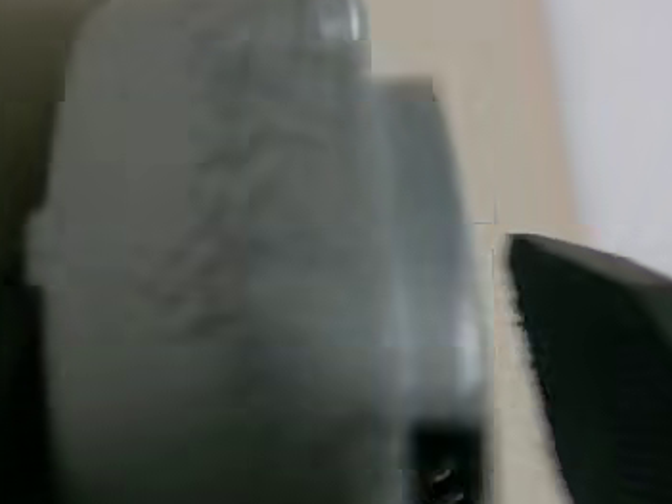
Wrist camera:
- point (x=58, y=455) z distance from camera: 7 cm
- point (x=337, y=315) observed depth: 7 cm
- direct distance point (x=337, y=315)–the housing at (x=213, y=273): 1 cm
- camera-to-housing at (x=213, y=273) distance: 7 cm
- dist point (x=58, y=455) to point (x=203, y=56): 4 cm
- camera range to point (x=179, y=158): 7 cm
